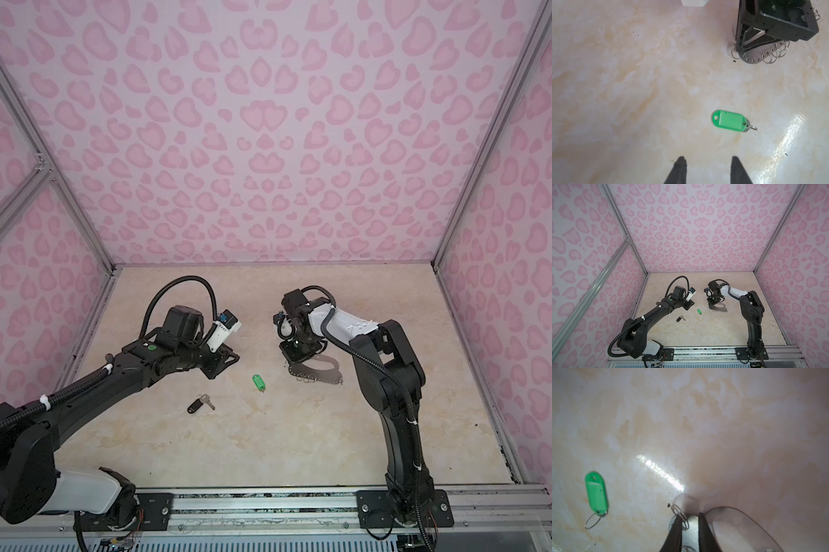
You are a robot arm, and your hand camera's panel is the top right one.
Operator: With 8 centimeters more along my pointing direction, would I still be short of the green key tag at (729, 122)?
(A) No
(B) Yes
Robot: B
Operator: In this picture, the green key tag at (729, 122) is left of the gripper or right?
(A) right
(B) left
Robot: A
